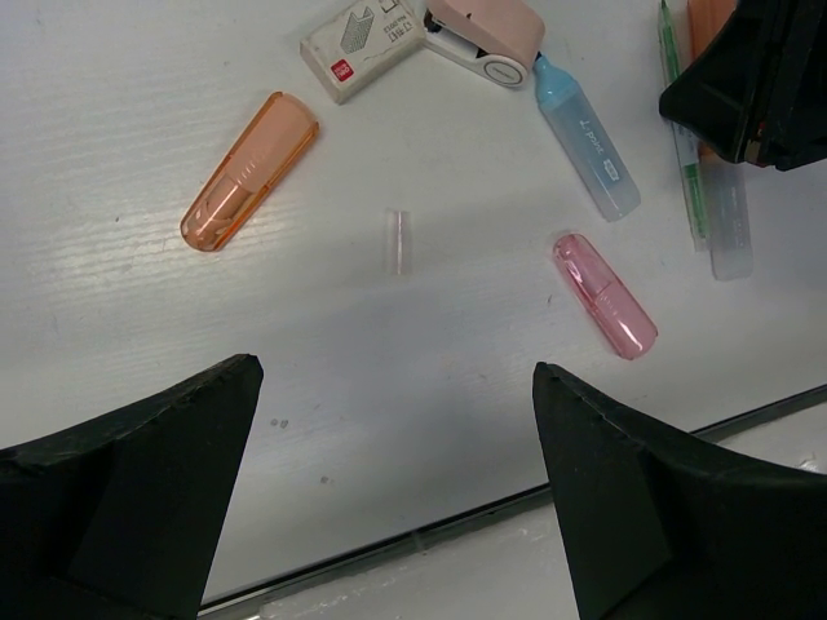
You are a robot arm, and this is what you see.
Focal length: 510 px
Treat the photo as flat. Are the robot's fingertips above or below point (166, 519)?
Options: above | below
above

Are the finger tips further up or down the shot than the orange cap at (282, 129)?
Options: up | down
down

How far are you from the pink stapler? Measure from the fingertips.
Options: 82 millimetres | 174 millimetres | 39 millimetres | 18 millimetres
174 millimetres

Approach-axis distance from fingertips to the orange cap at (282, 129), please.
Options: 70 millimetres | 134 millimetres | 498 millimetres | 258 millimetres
134 millimetres

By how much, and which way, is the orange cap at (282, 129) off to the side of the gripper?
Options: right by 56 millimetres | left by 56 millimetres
left by 56 millimetres

